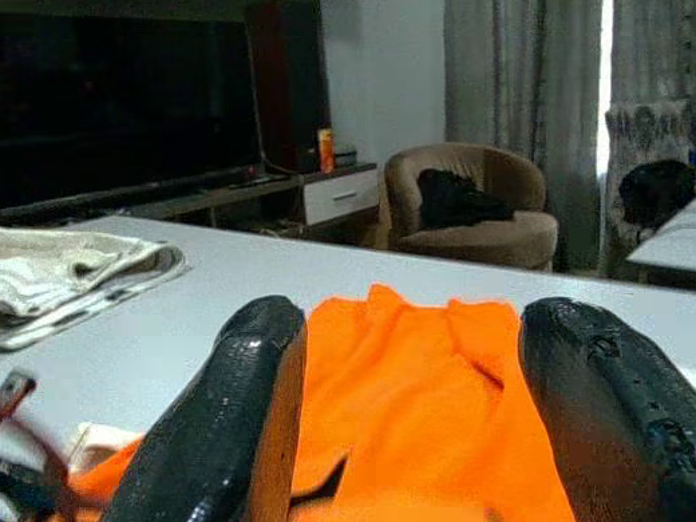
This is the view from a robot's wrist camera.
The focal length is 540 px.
### What's the depth of the spot at x=309, y=495 in this frame?
302 mm

### What's the depth to the spot at x=608, y=505?
70 mm

### what is distance of the spot at x=19, y=268 to the camera
915 mm

